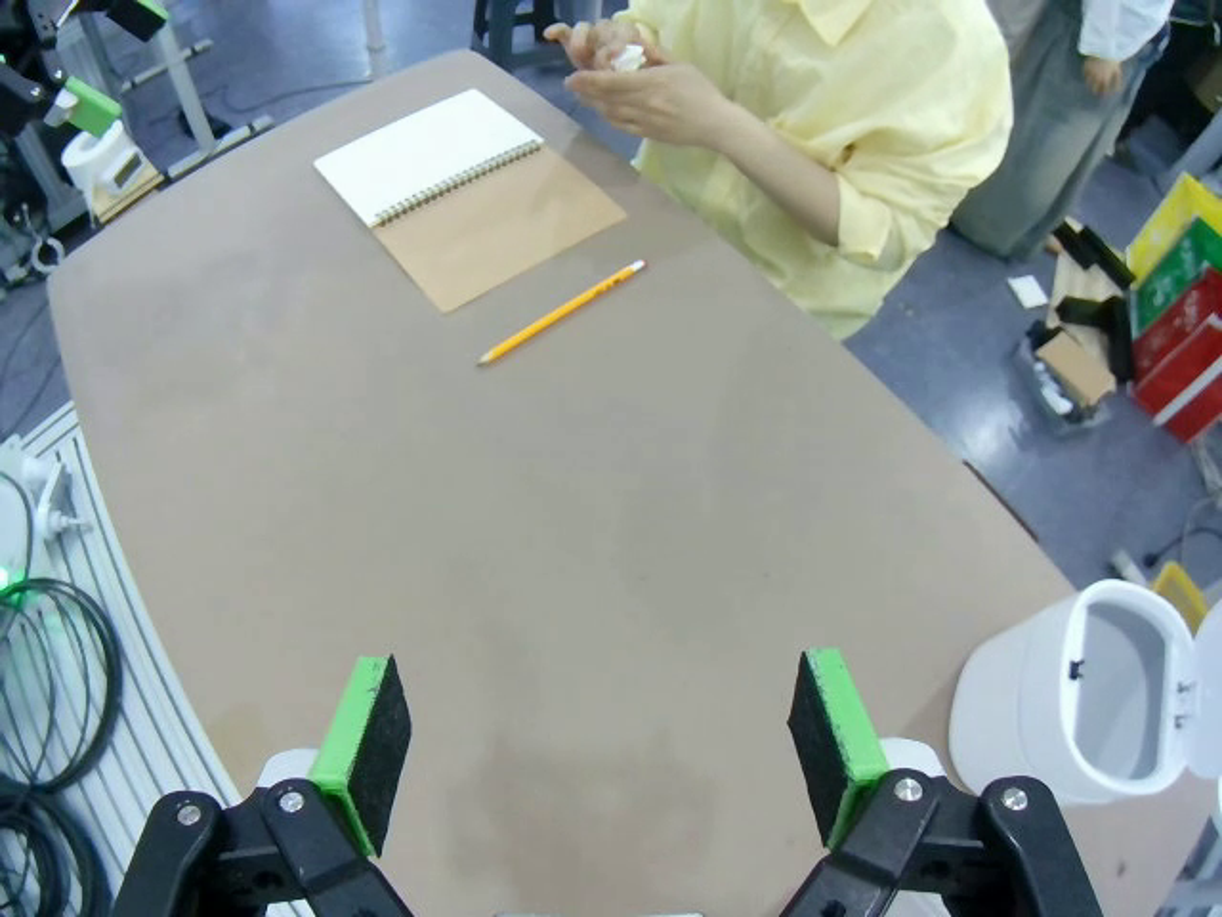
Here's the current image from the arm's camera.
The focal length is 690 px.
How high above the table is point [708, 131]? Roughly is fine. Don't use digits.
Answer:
four inches
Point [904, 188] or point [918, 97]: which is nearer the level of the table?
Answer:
point [904, 188]
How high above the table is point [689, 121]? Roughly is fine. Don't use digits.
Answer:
four inches
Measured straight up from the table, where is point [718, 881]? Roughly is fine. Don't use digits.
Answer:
zero inches
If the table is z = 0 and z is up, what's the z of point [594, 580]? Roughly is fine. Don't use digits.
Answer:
zero inches
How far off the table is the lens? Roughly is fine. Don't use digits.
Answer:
eighteen inches
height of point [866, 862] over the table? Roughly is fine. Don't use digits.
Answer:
fifteen inches
